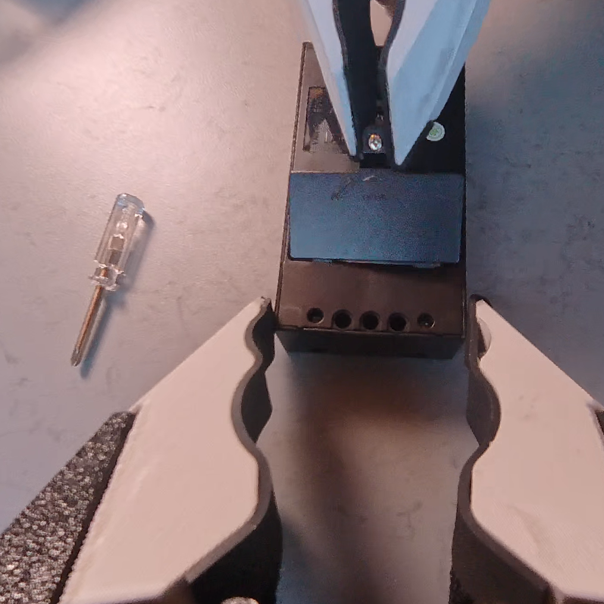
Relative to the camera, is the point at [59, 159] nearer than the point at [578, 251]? nope
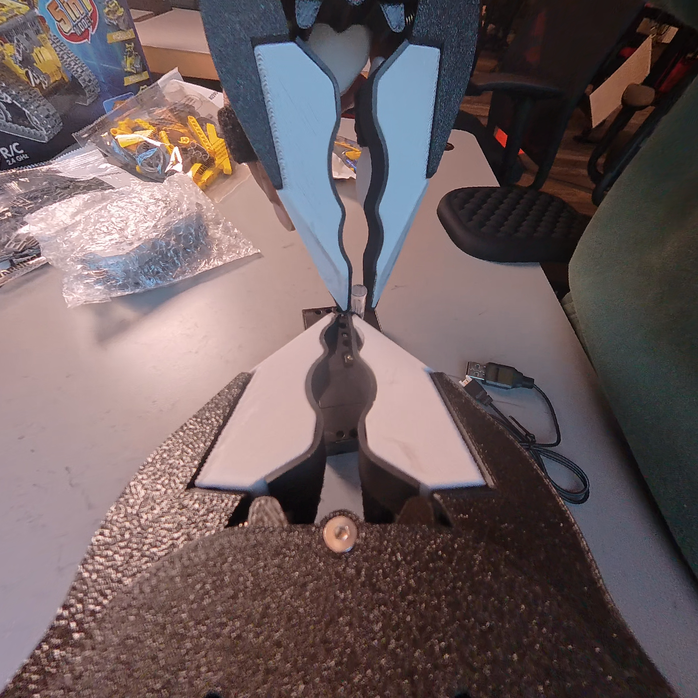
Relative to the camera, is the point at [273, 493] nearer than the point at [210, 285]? yep
